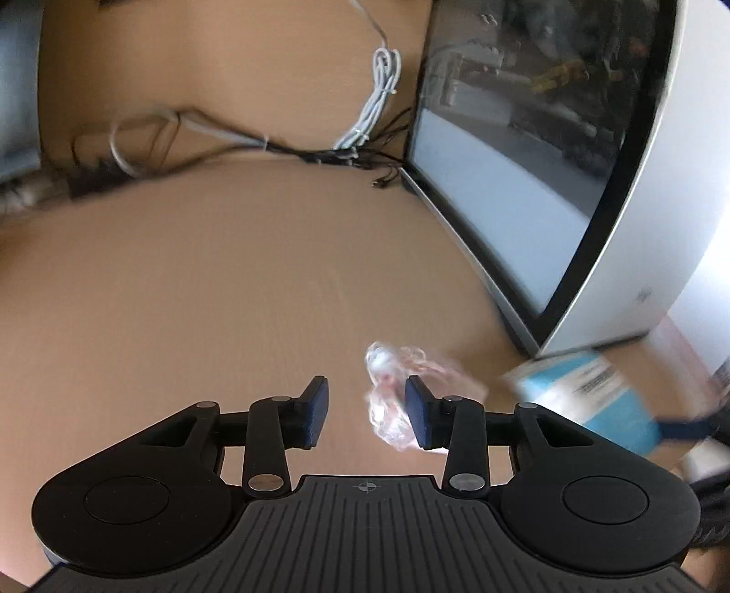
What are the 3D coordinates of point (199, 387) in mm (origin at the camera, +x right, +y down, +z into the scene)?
(-106, 55, 195)

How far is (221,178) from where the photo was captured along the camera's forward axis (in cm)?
42.2

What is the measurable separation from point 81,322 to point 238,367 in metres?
0.152

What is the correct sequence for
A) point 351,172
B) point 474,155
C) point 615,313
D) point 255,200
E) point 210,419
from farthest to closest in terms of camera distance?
point 351,172
point 255,200
point 474,155
point 615,313
point 210,419

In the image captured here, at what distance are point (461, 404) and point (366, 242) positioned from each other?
267 millimetres

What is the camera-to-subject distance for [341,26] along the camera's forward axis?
0.369 meters

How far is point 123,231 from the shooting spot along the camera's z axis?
305 mm

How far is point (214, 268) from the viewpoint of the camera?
28.2 centimetres

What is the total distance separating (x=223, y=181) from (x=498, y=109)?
0.353 m

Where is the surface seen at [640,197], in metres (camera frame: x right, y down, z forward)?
(0.174, -0.066, 0.157)

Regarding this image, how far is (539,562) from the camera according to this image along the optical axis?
3.7 centimetres

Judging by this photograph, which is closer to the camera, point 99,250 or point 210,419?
point 210,419

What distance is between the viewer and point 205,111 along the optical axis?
0.412 meters

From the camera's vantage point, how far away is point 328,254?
32.0 cm

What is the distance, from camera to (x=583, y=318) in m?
0.230

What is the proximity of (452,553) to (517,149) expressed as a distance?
29.3 centimetres

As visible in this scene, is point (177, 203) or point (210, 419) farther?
point (177, 203)

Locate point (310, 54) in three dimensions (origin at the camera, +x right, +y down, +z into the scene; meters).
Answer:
(-0.079, -0.356, 0.393)

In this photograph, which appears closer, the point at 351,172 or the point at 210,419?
the point at 210,419

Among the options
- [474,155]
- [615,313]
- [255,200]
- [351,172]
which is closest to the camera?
[615,313]

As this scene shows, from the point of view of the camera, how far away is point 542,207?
233mm

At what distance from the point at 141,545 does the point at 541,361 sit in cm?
26.5

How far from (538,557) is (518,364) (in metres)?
0.230
